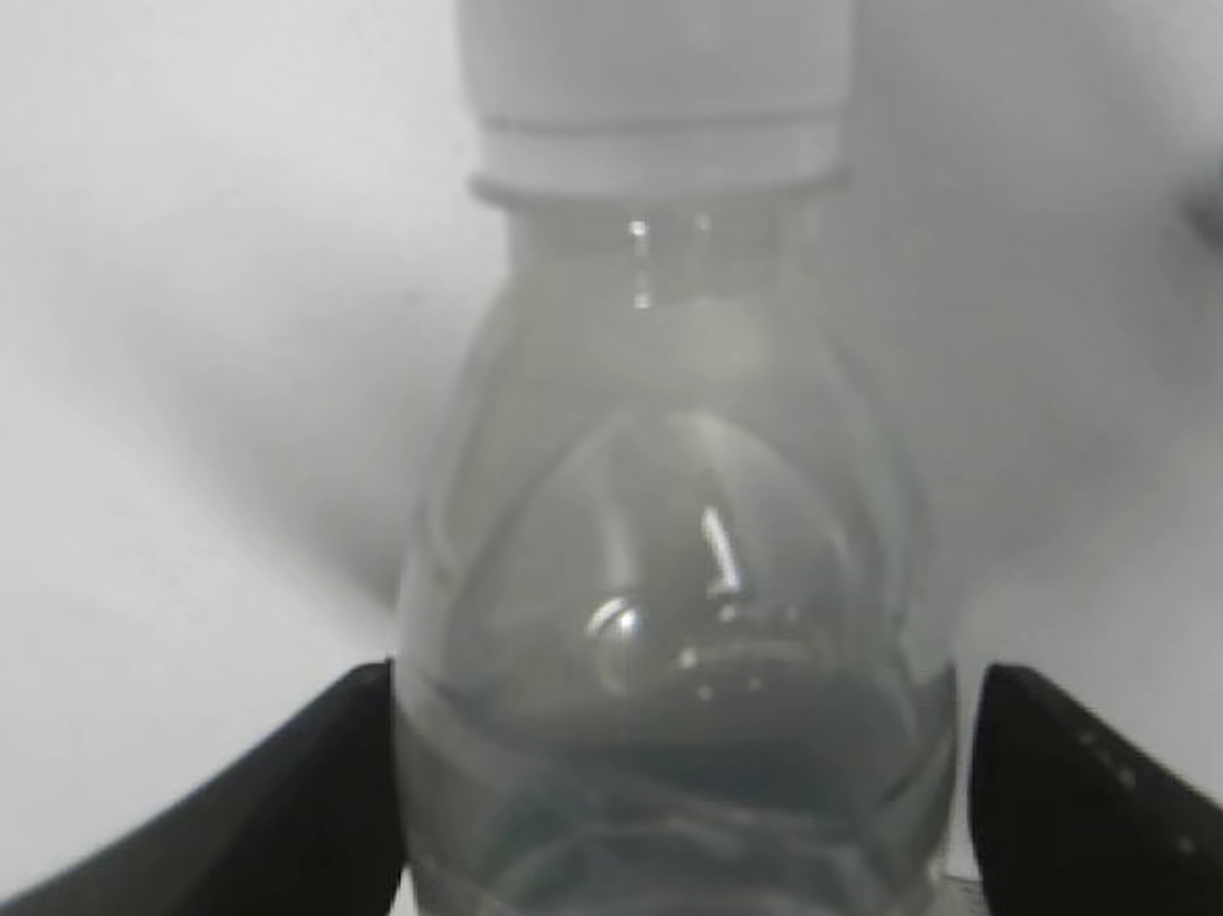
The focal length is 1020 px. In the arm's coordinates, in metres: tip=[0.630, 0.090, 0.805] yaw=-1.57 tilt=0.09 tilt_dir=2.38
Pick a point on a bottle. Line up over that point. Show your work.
Bottle: at (668, 629)
Spot straight below the gripper: (691, 684)
Error right in the image: about -0.004 m
Error up in the image: about 0.004 m
Image right, in the arm's axes = (cos(yaw), sin(yaw)) = (cos(-1.57), sin(-1.57)) = (0.001, -1.000)
Image up, in the arm's axes = (-sin(yaw), cos(yaw)) = (1.000, 0.001)
Move = error right * image right + error up * image up = -0.004 * (0.001, -1.000) + 0.004 * (1.000, 0.001) = (0.004, 0.004) m
Goal = tip + move = (0.630, 0.090) + (0.004, 0.004) = (0.634, 0.094) m
Length of the move = sqrt(0.004^2 + 0.004^2) = 0.006 m
Lined up already (within 0.02 m)? 0.006 < 0.02, so yes
